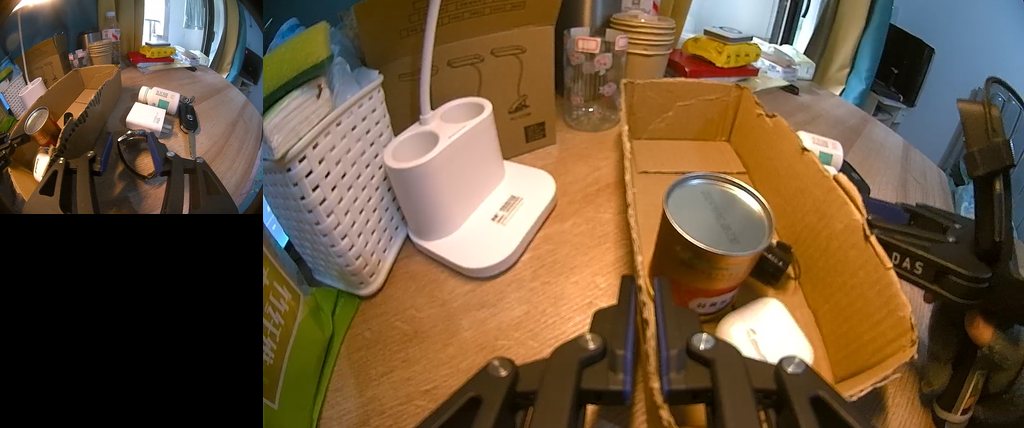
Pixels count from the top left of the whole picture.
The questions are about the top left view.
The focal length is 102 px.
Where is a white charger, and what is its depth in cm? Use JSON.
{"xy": [146, 117], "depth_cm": 15.3}
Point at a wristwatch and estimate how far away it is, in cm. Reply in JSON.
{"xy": [133, 133], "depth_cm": 12.5}
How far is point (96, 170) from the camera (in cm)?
6.0
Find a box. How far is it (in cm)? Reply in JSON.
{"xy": [91, 102], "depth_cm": 11.6}
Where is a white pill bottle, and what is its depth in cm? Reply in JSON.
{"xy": [159, 99], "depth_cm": 17.3}
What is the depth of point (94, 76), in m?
0.228
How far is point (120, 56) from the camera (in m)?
0.358
